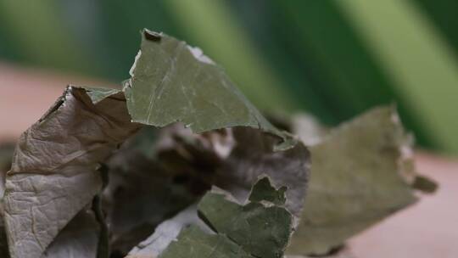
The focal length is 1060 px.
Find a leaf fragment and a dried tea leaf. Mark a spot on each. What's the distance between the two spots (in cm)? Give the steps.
Leaf fragment: at (355, 181), depth ≈ 18.0 cm
Dried tea leaf: at (185, 89), depth ≈ 14.3 cm
Gap in the image plane ≈ 3.1 cm
Depth gap = 18.0 − 14.3 = 3.7 cm
Total distance = √(gap in the image plane² + depth gap²) = √(3.1² + 3.7²) = 4.8 cm
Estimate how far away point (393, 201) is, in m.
0.176
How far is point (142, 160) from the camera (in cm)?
18.3
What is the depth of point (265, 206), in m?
0.139
